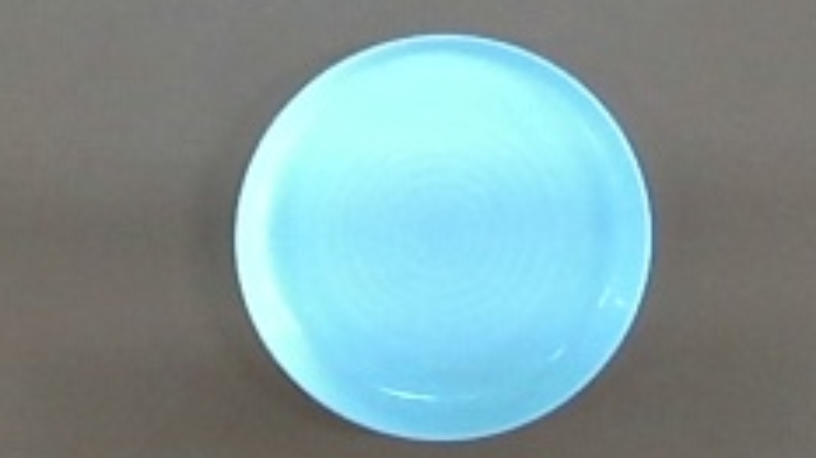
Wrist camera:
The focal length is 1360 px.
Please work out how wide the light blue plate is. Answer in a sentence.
I'd estimate 18.1cm.

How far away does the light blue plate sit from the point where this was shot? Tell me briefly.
61.0cm or so.

